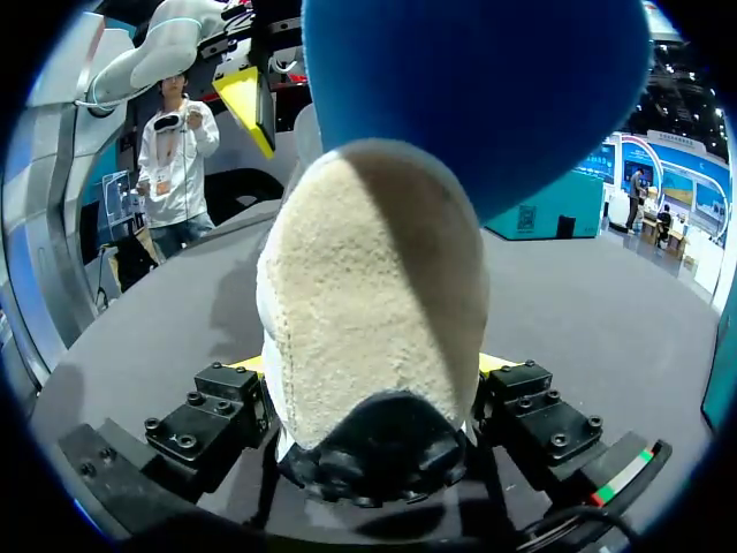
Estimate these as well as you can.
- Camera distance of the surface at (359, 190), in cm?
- approx. 5.3 cm
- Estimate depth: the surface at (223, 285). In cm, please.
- approx. 25.1 cm
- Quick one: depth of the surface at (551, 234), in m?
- approx. 0.369 m
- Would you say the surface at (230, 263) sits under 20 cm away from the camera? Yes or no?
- no
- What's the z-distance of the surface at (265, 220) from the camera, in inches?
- approx. 21.8 in
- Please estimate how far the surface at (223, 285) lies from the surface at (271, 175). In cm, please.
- approx. 250.7 cm
